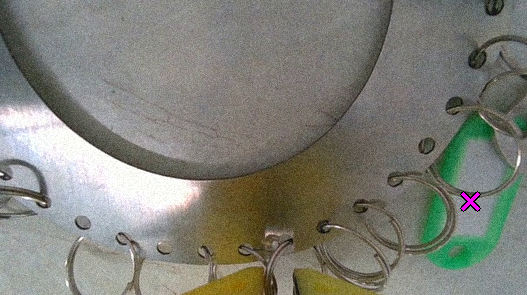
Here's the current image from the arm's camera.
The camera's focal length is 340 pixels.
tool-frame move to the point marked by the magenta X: 5.4 centimeters right, then 1.9 centimeters up, then 1.4 centimeters forward
